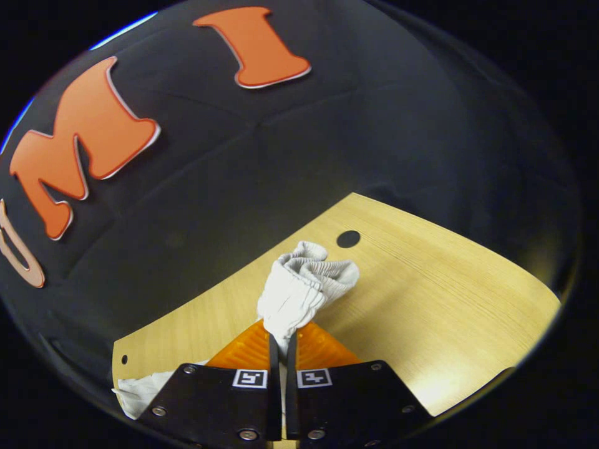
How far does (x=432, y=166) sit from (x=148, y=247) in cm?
85.8

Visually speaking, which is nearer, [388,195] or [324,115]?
[324,115]

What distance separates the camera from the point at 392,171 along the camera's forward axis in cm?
59.6

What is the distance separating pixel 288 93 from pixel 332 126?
0.140m

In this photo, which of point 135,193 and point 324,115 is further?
point 324,115

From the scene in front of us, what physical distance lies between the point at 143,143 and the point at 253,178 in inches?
9.53

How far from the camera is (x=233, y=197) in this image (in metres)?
0.405

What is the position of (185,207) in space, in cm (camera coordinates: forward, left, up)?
(36.2, 23.3, 4.2)

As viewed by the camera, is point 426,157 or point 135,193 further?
point 426,157

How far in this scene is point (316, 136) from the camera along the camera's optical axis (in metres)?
0.412

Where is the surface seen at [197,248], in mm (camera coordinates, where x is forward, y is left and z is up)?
(430, 243, -65)

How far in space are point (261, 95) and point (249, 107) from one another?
3.8cm

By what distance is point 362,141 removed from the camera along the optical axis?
48.0 cm

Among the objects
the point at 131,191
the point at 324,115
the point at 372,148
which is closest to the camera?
the point at 131,191

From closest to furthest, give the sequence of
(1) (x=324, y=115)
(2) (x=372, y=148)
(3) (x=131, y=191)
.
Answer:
(3) (x=131, y=191) → (1) (x=324, y=115) → (2) (x=372, y=148)

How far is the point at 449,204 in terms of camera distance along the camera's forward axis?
0.558 metres

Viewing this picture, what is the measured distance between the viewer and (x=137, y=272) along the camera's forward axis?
1.220 feet

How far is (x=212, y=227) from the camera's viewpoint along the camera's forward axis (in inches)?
16.56

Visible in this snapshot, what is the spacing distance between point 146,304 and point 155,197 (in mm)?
404

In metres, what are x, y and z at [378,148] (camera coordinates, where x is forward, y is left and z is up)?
(0.526, -0.240, 0.255)

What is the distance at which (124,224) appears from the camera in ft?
0.995

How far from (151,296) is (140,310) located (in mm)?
104

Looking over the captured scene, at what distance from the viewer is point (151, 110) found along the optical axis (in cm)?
21.9
